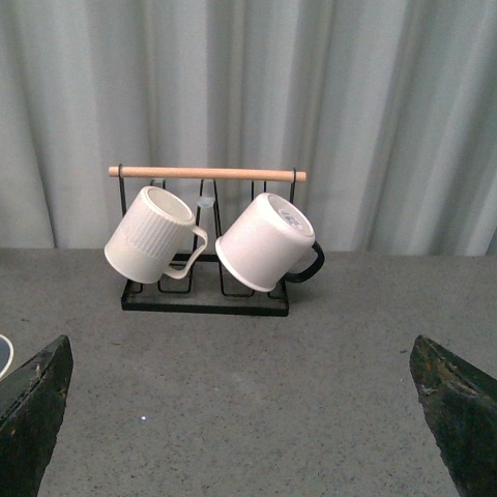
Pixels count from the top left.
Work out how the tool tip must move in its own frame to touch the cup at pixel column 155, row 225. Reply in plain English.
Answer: Move 6.0 centimetres left, 14.0 centimetres down and 35.1 centimetres forward.
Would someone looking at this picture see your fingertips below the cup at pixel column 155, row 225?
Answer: Yes.
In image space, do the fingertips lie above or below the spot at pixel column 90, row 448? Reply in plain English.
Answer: In the photo, the fingertips are above the spot at pixel column 90, row 448.
